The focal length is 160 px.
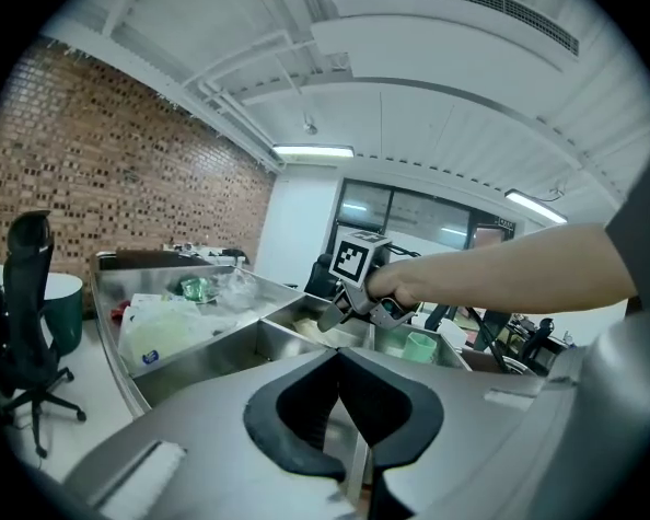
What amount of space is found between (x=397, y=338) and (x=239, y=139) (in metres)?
2.843

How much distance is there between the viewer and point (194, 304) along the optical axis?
0.790 feet

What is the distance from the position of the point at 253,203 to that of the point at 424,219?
304.9 centimetres

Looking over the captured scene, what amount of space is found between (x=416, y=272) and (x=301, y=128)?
270.3cm

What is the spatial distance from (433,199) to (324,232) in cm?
207.3

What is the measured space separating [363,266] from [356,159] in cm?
285.9

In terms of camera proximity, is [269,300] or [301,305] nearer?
[301,305]

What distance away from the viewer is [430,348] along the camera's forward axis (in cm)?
27.3

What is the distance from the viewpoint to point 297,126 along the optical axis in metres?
1.989

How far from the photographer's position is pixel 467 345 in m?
2.215

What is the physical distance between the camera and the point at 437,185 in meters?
2.311

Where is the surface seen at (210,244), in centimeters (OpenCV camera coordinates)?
(-171.4, -22.8, 219.9)

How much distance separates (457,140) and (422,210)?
4.495 ft

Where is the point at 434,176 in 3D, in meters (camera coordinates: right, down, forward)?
(1.732, -1.321, 2.151)

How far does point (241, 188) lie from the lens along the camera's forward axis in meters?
2.421

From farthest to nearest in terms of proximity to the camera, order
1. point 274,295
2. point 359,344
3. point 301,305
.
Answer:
point 274,295 → point 301,305 → point 359,344

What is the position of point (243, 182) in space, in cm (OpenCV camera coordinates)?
(-133.9, -127.1, 241.0)

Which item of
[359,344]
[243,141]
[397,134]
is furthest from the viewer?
[243,141]

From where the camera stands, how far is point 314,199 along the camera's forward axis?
283.0 centimetres

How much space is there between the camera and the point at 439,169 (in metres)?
2.074

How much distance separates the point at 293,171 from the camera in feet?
9.653

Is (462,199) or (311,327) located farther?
(462,199)

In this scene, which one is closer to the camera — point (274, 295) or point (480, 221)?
point (274, 295)
